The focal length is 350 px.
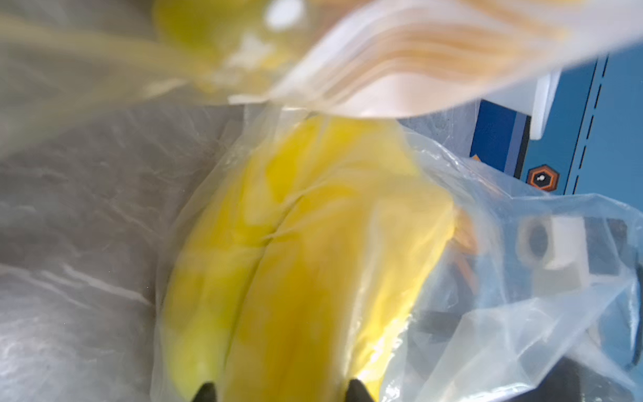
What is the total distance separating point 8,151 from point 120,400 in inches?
3.95

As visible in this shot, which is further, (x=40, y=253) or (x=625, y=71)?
(x=625, y=71)

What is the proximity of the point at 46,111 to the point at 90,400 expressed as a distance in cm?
9.9

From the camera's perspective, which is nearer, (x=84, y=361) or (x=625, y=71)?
(x=84, y=361)

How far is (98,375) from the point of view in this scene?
12.5cm

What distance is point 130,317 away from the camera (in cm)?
13.2

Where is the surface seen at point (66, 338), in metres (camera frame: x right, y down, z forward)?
(-0.087, 0.044, 0.112)

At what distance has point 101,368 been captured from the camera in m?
0.125

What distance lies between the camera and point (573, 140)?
2.033ft

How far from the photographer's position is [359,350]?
0.091 meters

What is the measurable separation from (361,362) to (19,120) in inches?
4.33

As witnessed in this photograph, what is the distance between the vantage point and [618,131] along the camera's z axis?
59.4 centimetres

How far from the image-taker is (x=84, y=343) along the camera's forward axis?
0.387 ft

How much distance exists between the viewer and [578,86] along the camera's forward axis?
61.4 cm

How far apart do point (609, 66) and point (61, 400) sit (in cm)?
76.0

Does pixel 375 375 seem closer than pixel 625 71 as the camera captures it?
Yes

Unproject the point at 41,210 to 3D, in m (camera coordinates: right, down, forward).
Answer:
(-0.084, 0.003, 0.098)
